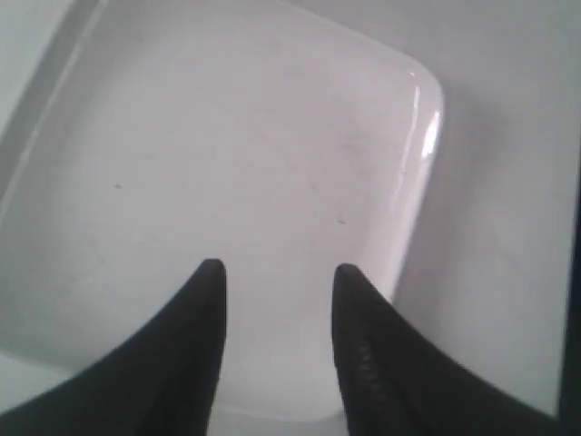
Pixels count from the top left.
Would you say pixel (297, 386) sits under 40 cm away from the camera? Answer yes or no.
Yes.

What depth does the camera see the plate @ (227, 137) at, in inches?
11.3 in.

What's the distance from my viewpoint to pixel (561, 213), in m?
0.325 m.

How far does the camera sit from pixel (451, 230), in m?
0.306 m.

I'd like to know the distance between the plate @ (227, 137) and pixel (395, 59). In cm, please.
13.3 cm.

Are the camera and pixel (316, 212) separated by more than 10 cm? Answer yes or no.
Yes.

